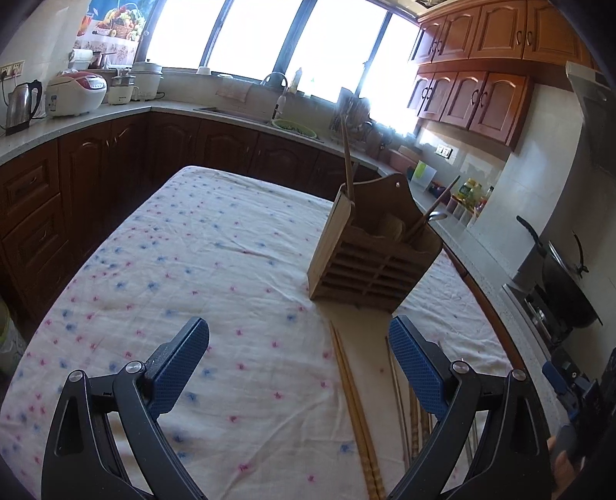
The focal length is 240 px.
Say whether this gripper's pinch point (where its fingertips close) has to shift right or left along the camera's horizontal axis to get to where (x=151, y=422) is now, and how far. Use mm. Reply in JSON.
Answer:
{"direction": "left", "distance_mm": 39}

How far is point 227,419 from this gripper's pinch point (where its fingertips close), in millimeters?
121

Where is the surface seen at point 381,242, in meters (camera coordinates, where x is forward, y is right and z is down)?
(0.263, 0.099, -0.012)

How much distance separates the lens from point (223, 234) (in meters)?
0.36

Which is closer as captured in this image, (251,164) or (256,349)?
(256,349)

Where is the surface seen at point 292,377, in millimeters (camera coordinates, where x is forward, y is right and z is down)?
(210, -4, 123)

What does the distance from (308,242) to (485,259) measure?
69.1 cm

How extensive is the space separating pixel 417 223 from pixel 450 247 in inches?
18.01

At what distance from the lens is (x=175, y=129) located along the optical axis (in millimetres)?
1111

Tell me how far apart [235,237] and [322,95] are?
5.971 feet

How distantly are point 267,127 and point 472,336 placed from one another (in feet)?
4.23

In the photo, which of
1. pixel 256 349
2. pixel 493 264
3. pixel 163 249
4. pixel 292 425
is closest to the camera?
pixel 292 425

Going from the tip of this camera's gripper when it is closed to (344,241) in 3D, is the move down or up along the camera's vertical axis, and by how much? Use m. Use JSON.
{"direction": "up", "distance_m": 0.047}

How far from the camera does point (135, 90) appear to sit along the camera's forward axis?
39.79 inches

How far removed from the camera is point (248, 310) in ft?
0.85

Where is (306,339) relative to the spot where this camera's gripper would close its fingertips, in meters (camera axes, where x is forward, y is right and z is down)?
(0.124, 0.011, 0.063)

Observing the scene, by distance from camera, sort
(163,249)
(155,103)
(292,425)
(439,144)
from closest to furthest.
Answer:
(292,425)
(163,249)
(155,103)
(439,144)

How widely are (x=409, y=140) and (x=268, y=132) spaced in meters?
1.28

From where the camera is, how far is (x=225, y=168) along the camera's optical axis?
128.4 centimetres

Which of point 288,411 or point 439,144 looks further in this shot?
point 439,144

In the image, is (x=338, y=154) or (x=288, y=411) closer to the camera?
(x=288, y=411)

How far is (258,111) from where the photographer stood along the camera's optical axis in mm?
1535

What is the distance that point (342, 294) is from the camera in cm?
31.2

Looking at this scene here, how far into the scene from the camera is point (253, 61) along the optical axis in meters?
1.46

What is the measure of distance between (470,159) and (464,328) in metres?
1.35

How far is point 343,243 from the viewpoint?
0.26 m

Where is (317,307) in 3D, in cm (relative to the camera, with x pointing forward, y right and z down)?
(30.2, 2.8, 7.1)
